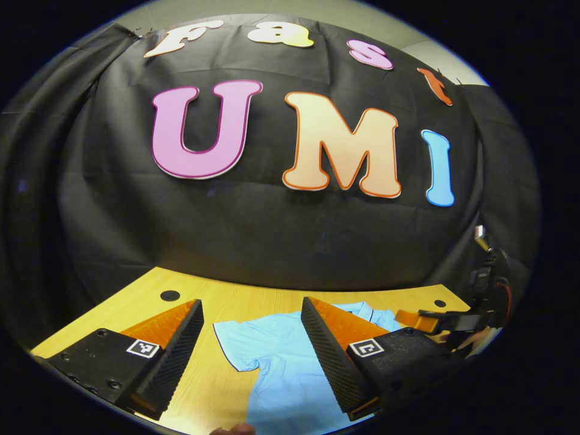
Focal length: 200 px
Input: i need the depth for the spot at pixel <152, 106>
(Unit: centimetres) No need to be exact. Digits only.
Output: 37
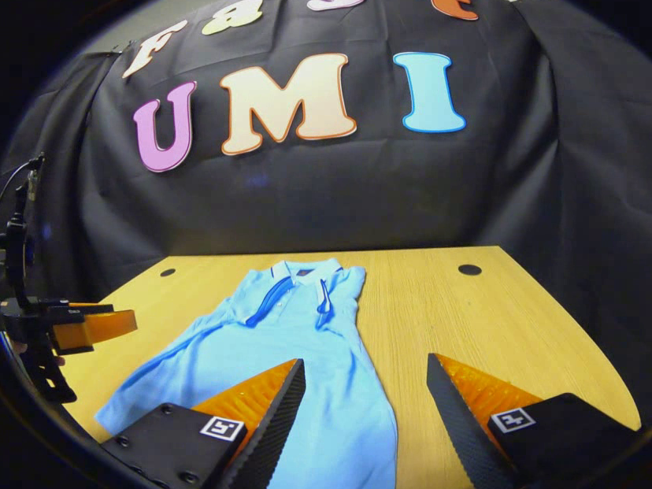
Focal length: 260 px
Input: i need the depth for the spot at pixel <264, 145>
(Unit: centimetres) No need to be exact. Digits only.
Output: 59
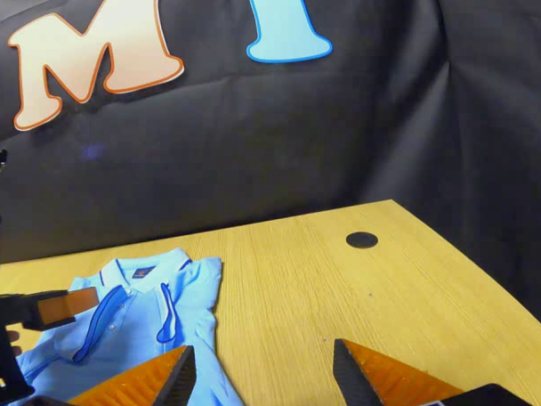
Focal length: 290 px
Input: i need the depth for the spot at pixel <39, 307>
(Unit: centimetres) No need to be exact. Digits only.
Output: 19
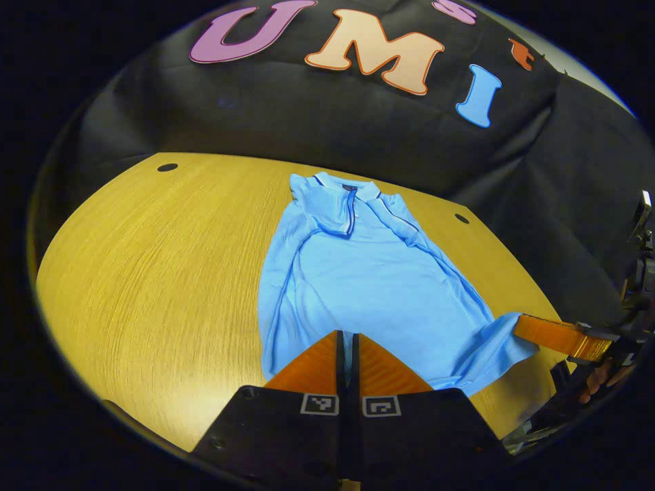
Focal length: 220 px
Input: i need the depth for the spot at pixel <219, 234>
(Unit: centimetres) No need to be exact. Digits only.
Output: 27
